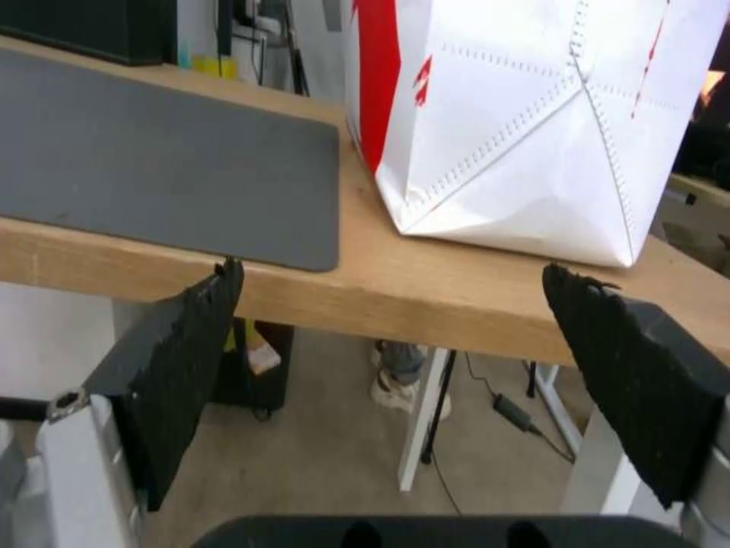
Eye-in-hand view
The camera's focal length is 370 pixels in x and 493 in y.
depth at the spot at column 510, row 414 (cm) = 135.8
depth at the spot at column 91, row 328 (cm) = 94.6
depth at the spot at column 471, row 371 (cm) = 153.0
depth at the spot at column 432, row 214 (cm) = 25.3
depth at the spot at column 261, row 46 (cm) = 174.2
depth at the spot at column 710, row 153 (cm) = 101.2
